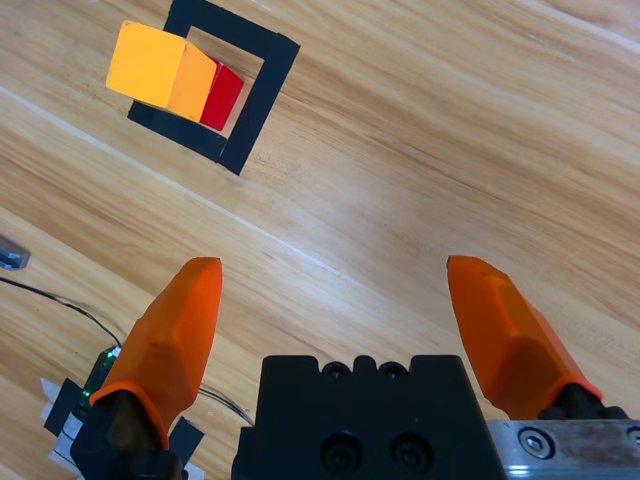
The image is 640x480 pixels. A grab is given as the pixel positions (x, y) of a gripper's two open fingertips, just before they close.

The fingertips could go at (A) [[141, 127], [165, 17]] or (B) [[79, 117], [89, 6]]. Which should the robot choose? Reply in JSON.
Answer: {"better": "A", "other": "misses"}

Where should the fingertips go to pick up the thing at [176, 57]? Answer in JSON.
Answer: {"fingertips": [[156, 139], [183, 15]]}

